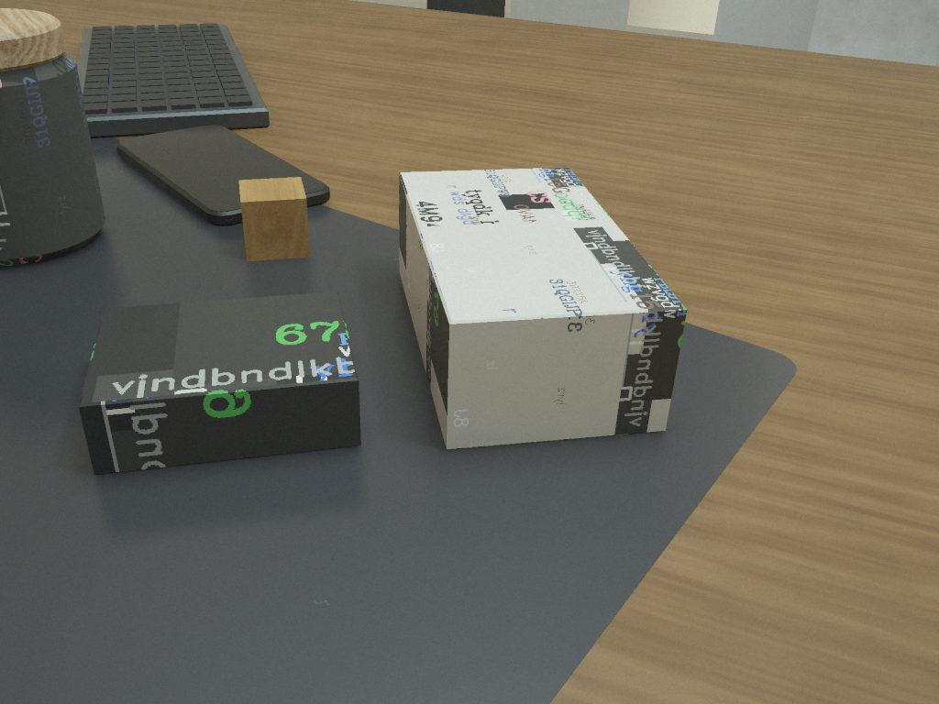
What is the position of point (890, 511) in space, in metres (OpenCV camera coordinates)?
(0.137, 0.052, 0.286)

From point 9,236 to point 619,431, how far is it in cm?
29.1

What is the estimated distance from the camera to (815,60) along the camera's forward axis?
87.0 centimetres

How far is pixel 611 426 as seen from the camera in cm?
31.4

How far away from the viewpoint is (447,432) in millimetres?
302

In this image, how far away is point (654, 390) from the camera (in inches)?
12.16

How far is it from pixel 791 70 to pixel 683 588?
706 millimetres

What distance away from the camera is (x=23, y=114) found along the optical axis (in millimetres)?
386

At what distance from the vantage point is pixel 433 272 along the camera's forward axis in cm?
31.1

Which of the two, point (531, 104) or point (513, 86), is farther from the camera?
point (513, 86)

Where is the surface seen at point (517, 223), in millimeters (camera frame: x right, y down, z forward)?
(19, -51, 352)

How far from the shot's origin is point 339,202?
50.3 cm

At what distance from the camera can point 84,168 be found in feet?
1.390

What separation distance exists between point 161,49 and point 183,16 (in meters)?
0.245

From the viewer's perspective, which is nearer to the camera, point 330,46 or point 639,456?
point 639,456

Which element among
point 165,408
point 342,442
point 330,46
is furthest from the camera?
point 330,46

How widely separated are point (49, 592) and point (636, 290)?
203 mm
